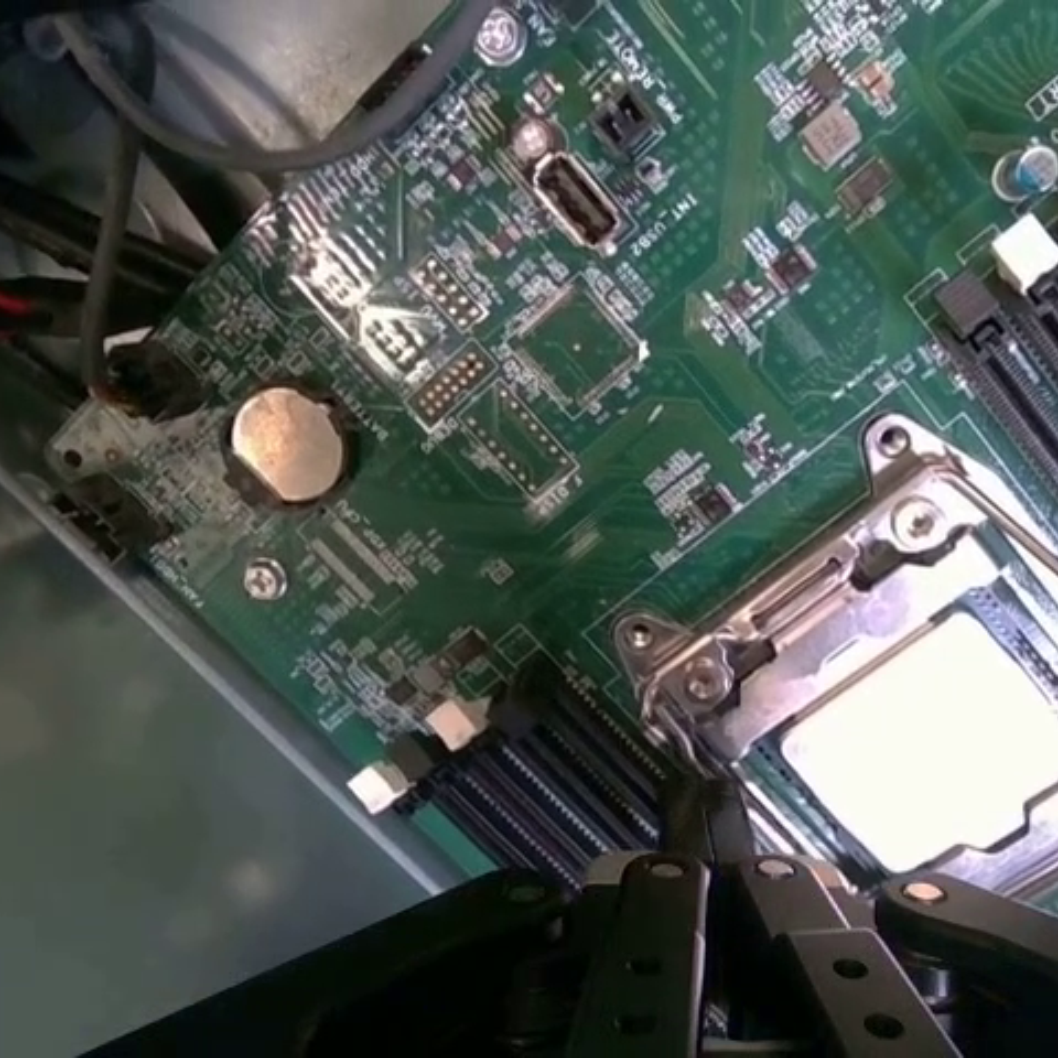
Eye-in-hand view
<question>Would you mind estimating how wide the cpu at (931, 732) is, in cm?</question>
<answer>4.2 cm</answer>
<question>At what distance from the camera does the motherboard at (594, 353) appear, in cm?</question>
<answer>14.5 cm</answer>
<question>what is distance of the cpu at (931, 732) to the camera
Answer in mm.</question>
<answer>153 mm</answer>
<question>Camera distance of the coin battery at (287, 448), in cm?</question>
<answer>14.8 cm</answer>
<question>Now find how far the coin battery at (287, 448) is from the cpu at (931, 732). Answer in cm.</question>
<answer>12.3 cm</answer>
